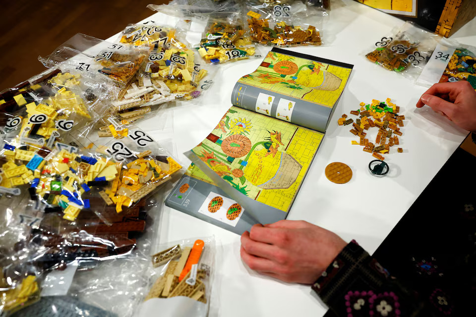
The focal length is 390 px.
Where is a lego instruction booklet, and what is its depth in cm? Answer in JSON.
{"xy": [262, 143], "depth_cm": 68.7}
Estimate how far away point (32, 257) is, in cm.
56.6
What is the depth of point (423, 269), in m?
0.626
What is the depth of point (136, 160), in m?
0.658
